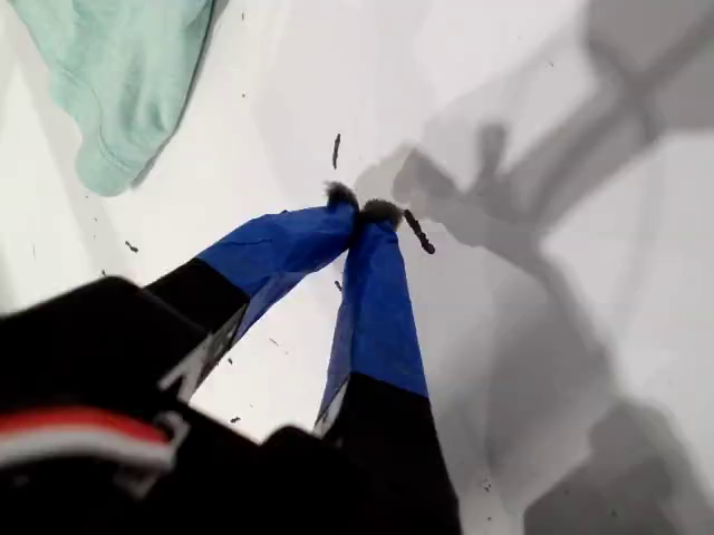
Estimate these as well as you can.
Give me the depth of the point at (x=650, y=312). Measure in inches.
Around 5.8 inches
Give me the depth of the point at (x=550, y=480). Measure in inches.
Around 6.9 inches
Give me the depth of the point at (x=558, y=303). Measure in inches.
Around 6.3 inches
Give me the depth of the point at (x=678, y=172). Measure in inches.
Around 5.4 inches
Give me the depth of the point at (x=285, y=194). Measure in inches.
Around 8.5 inches
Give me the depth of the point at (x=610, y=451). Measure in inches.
Around 6.3 inches
